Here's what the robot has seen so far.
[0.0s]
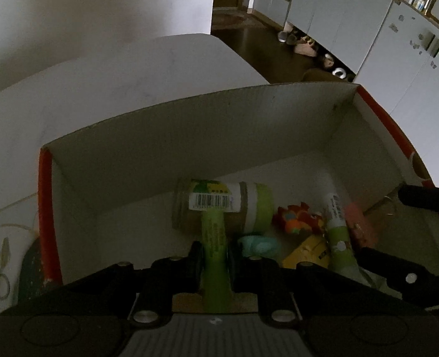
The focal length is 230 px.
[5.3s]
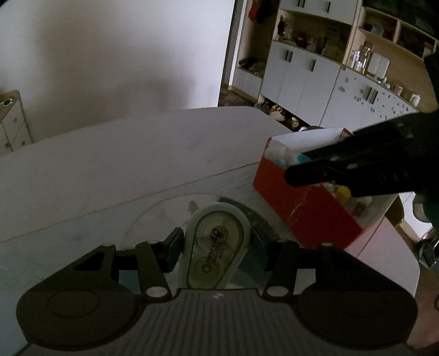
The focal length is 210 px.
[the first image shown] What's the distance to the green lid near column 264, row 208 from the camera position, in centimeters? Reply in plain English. It's roughly 17.5 centimeters from the lens.
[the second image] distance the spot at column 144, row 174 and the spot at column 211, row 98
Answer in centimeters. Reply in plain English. The distance is about 115.9 centimeters.
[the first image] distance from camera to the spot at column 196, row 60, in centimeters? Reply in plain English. Looks like 35.2 centimeters.
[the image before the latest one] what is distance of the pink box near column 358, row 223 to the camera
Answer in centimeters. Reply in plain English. 18.7 centimeters from the camera.
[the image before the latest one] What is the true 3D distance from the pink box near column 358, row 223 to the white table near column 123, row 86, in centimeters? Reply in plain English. Roughly 34.1 centimeters.
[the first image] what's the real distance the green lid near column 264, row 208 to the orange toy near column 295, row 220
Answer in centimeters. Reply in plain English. roughly 3.8 centimeters
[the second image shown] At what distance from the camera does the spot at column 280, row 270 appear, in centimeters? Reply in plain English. I'd say 7.4 centimeters.
